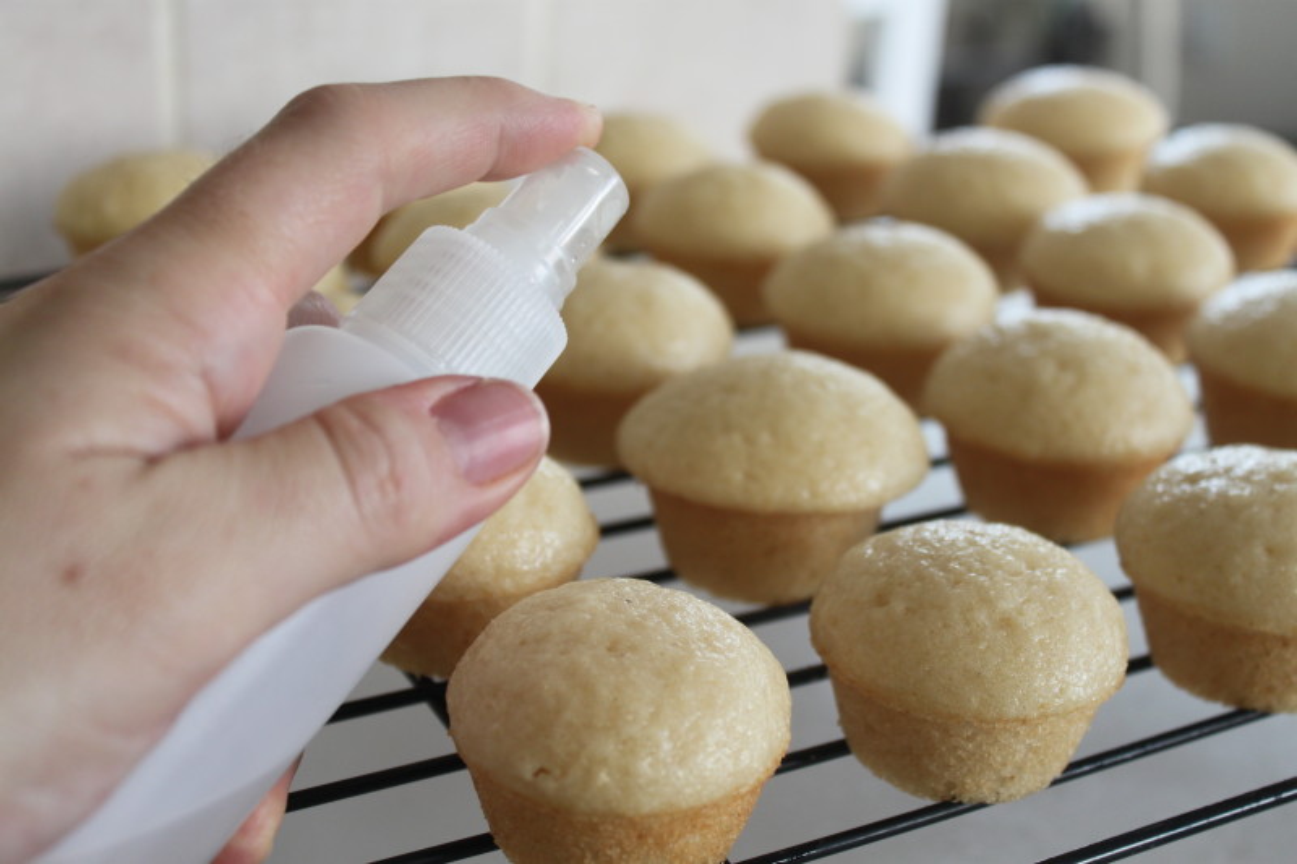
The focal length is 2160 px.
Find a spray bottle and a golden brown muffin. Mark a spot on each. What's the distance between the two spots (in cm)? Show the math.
Spray bottle: pixel (354, 621), depth ~ 28.7 cm
Golden brown muffin: pixel (618, 725), depth ~ 31.4 cm
Offset in the image plane ~ 3.9 cm
Depth offset = 31.4 - 28.7 = 2.7 cm
Distance = sqrt(offset in the image plane**2 + depth offset**2) = sqrt(3.9**2 + 2.7**2) = 4.7 cm
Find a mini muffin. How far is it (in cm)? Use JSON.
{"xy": [770, 469], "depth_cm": 40.4}
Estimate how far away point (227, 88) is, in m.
0.535
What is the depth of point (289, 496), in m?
0.265
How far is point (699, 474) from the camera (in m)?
0.406
